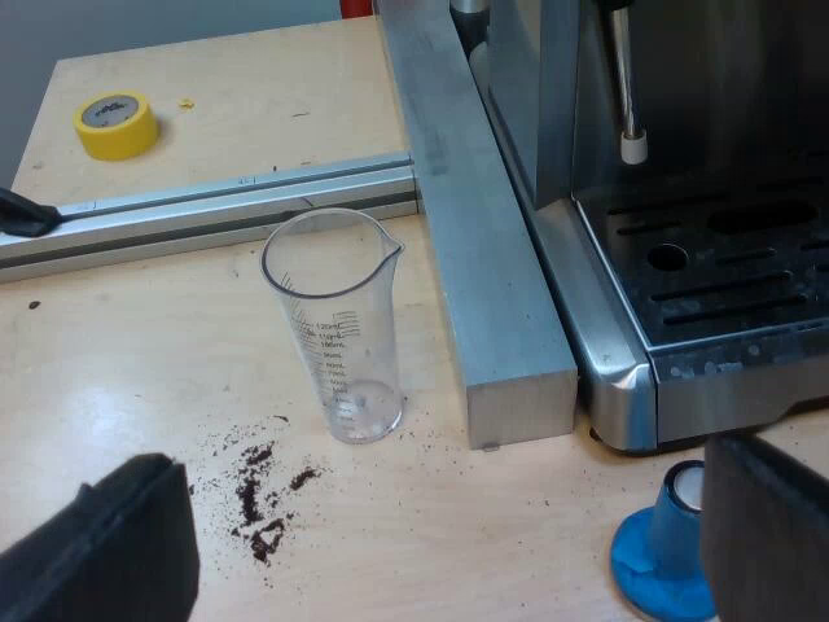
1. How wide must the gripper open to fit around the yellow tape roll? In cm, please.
approximately 5.2 cm
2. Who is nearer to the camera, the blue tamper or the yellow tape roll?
the blue tamper
